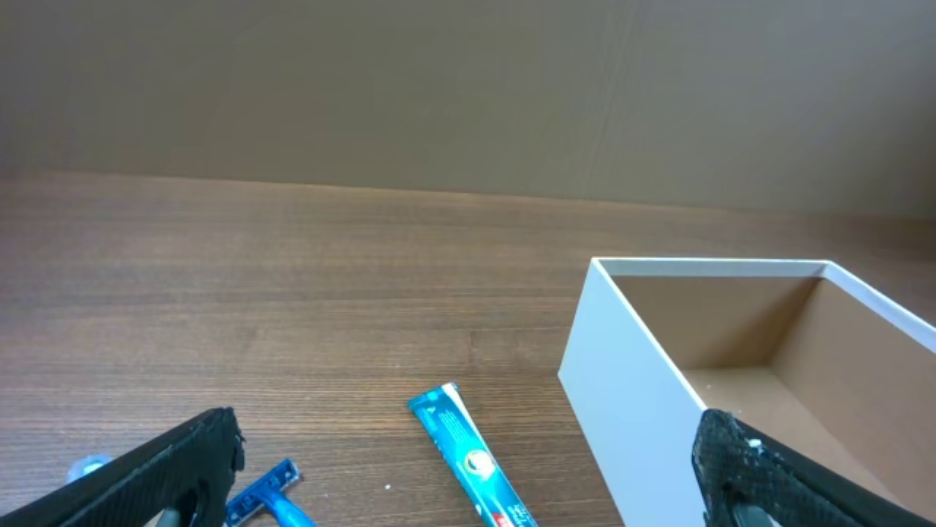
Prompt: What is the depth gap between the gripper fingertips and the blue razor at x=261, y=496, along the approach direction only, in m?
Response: roughly 0.091 m

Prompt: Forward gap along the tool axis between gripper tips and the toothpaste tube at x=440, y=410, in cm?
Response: roughly 15.7 cm

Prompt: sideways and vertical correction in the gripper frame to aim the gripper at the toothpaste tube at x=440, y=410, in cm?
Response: left 1.7 cm and down 14.1 cm

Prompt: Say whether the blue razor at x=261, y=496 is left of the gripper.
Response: yes

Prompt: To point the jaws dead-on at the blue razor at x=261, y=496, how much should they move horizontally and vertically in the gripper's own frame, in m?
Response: left 0.104 m and down 0.137 m

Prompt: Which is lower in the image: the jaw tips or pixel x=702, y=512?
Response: pixel x=702, y=512

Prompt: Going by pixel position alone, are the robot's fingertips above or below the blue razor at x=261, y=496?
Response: above

